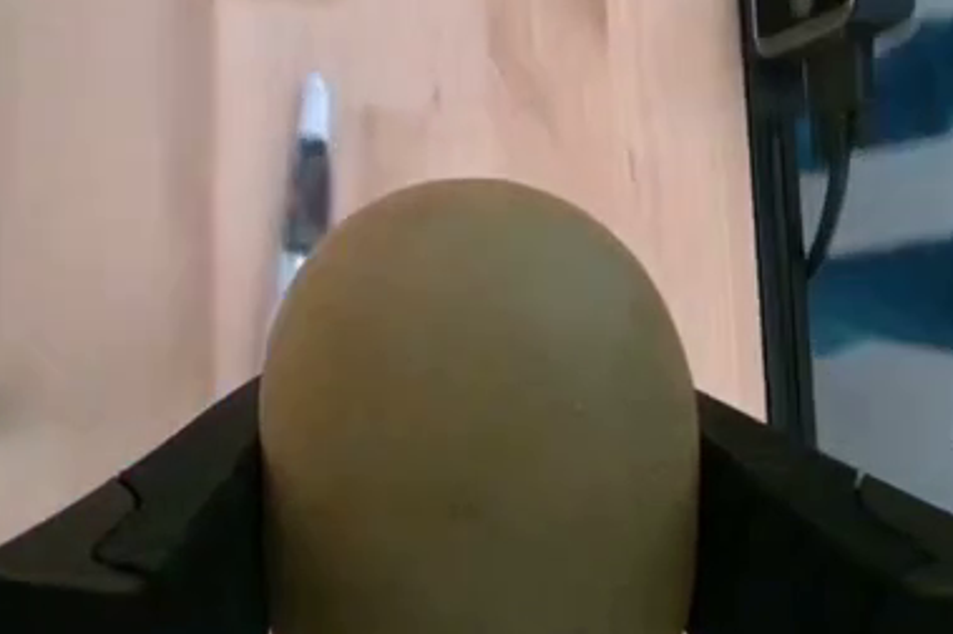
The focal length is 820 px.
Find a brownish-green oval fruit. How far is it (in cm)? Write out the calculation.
Position in the image: (479, 431)
Endpoints: (265, 451), (695, 451)
Apparent size = 695 - 265 = 430 px
Real size ≈ 4.3 cm
Distance = focal length · real size / apparent size = 820 · 4.3 / 430 = 8.2 cm
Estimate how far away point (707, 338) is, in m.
0.287
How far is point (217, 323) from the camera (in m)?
0.245
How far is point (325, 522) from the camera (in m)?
0.077
